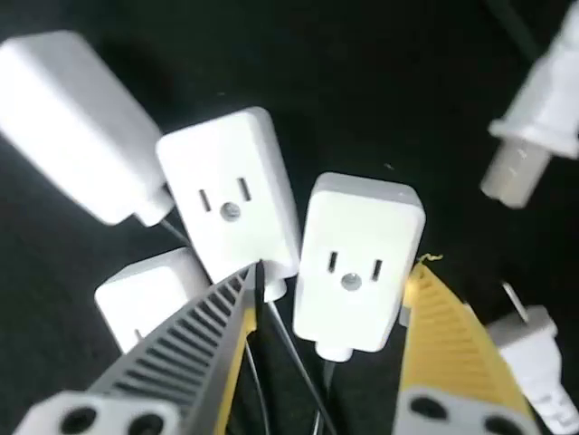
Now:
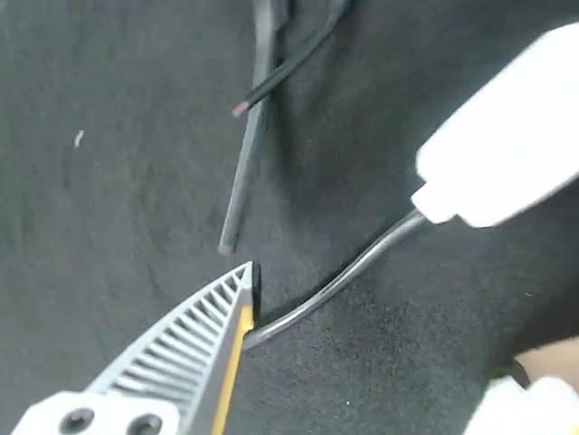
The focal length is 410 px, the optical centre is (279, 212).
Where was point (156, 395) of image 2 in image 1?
on the gripper
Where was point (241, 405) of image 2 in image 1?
out of view
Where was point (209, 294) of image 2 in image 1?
on the gripper
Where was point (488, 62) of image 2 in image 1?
out of view
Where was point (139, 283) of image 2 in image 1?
out of view
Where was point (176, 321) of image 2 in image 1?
on the gripper
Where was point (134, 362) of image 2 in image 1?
on the gripper
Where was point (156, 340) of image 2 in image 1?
on the gripper
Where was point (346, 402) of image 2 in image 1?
out of view
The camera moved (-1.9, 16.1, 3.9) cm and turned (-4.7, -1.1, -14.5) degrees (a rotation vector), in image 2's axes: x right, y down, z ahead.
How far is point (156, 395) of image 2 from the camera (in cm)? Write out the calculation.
Same point in image 1: it moves with the camera, so can't triangulate
Depth ≈ 8.0 cm
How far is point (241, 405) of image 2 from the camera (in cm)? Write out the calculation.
Same point in image 1: out of view, so can't triangulate
Depth ≈ 18.8 cm
